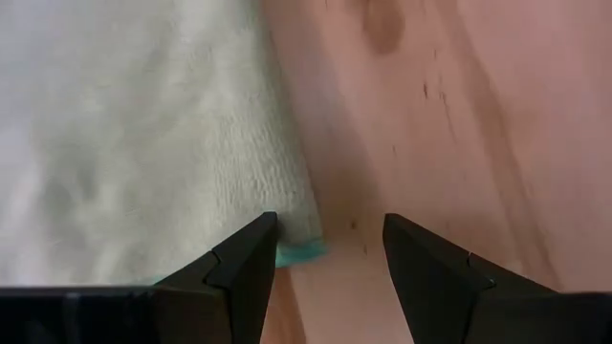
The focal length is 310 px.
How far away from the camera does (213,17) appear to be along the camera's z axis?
0.408 ft

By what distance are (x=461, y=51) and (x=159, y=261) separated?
144mm

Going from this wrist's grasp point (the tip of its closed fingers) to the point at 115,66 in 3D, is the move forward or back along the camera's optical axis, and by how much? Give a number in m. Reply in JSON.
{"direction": "forward", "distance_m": 0.025}

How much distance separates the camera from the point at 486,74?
0.379 feet

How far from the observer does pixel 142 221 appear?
0.127m

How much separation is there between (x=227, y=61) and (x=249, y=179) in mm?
48

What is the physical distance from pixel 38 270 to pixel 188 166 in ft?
0.268

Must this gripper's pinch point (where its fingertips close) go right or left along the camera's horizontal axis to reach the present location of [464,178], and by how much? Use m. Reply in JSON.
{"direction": "right", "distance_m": 0.048}

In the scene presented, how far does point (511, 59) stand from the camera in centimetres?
11.5

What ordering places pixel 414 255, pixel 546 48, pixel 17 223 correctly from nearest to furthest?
1. pixel 414 255
2. pixel 546 48
3. pixel 17 223

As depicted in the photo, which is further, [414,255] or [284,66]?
[284,66]

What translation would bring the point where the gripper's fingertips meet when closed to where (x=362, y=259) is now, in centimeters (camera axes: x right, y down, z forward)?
(1.0, 1.3, 0.7)

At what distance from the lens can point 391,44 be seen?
0.395 ft

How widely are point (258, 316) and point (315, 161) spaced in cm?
6.1

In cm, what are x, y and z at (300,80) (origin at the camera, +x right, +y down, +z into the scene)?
(-0.3, -3.8, 12.4)

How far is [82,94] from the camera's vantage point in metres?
0.135

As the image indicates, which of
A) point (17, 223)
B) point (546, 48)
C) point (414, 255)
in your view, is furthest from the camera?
point (17, 223)

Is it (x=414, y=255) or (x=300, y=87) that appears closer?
(x=414, y=255)

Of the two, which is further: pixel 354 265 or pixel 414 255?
pixel 354 265

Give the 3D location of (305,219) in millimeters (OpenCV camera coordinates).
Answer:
(-1, 16, 114)

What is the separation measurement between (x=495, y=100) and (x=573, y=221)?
0.166 feet

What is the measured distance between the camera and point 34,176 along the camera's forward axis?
0.136 metres

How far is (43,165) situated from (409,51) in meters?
0.163

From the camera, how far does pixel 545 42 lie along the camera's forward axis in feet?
0.372

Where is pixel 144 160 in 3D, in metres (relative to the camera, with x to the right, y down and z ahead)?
(-0.068, -0.006, 0.128)

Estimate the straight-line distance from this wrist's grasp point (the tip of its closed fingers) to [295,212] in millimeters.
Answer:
17

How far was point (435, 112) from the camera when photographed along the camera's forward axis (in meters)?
0.117
